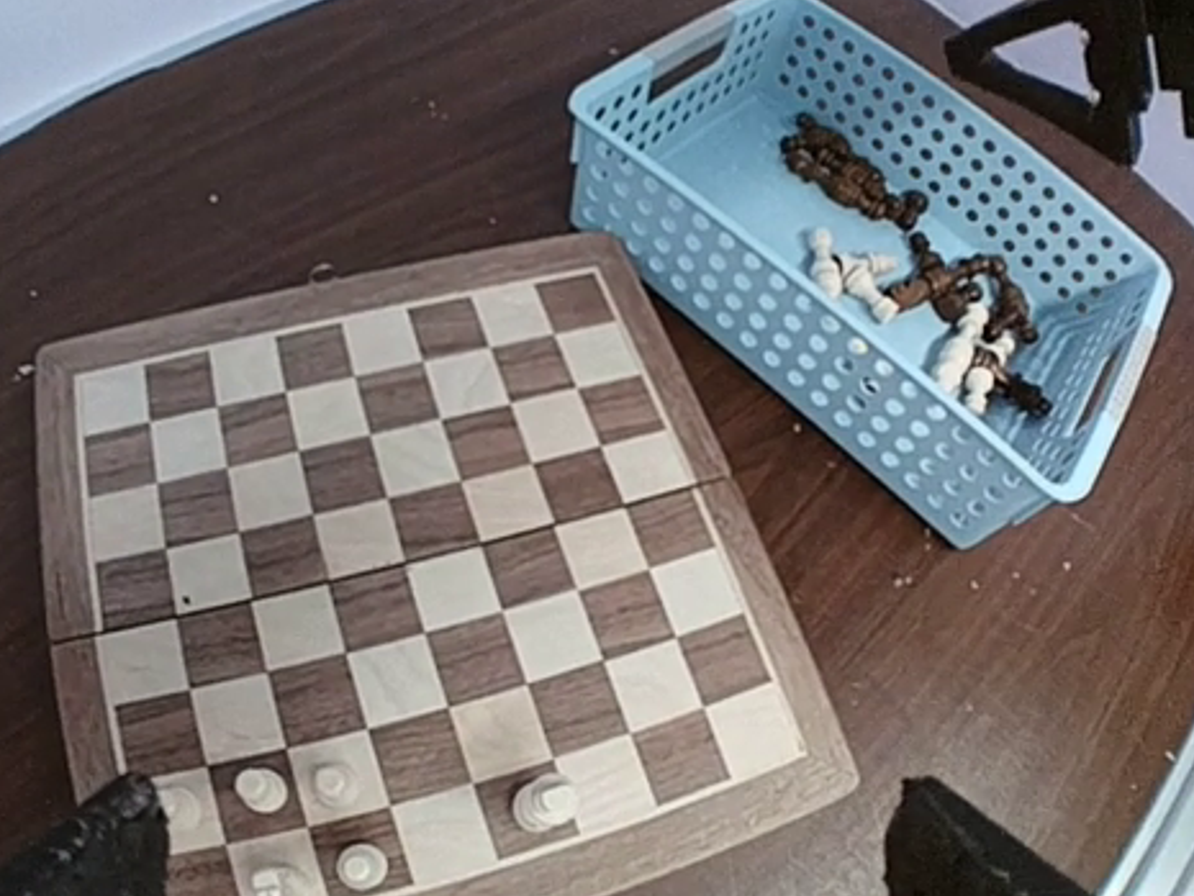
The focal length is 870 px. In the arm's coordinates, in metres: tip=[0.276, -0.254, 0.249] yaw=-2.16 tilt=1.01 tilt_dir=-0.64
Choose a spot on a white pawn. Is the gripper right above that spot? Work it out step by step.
White pawn: pixel (545, 802)
Going straight down, the gripper lands at: (474, 873)
Gap right in the picture ≈ 0.024 m
Gap up in the picture ≈ 0.026 m
Picture right, in the arm's axes = (cos(yaw), sin(yaw)) = (cos(-2.16), sin(-2.16)) = (-0.556, -0.831)
Picture up, in the arm's axes = (-sin(yaw), cos(yaw)) = (0.831, -0.556)
Move = gap right × picture right + gap up × picture up = 0.024 × (-0.556, -0.831) + 0.026 × (0.831, -0.556) = (0.008, -0.034) m
New position = tip + move = (0.276, -0.254) + (0.008, -0.034) = (0.284, -0.288) m
Distance to move = √(0.008² + (-0.034)²) = 0.035 m
Lined up (within 0.02 m)? 0.035 ≥ 0.02, so no
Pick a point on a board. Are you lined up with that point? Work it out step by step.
Board: pixel (409, 525)
Going straight down, the gripper lands at: (474, 873)
Gap right in the picture ≈ -0.030 m
Gap up in the picture ≈ 0.133 m
Picture right, in the arm's axes = (cos(yaw), sin(yaw)) = (cos(-2.16), sin(-2.16)) = (-0.556, -0.831)
Picture up, in the arm's axes = (-sin(yaw), cos(yaw)) = (0.831, -0.556)
Move = gap right × picture right + gap up × picture up = -0.030 × (-0.556, -0.831) + 0.133 × (0.831, -0.556) = (0.127, -0.049) m
New position = tip + move = (0.276, -0.254) + (0.127, -0.049) = (0.403, -0.303) m
Distance to move = √(0.127² + (-0.049)²) = 0.136 m
Lined up (within 0.02 m)? 0.136 ≥ 0.02, so no
